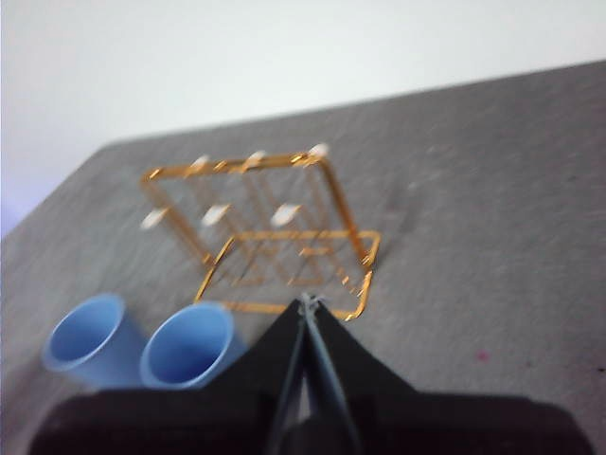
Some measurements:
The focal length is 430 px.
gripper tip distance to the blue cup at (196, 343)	0.315 m.
